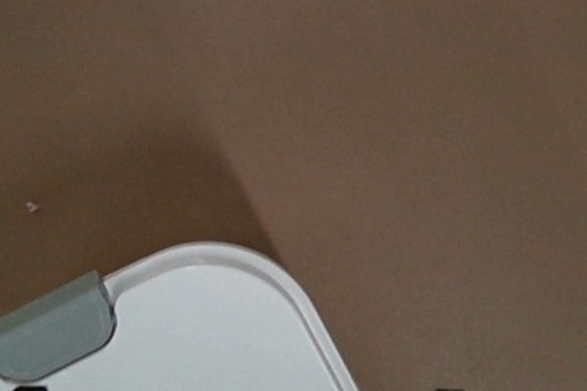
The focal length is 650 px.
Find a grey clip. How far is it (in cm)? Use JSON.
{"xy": [69, 323], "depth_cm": 30.6}
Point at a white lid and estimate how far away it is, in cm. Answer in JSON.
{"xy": [222, 380], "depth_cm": 31.7}
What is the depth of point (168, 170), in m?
0.460
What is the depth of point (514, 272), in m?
0.474
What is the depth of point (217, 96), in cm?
45.5
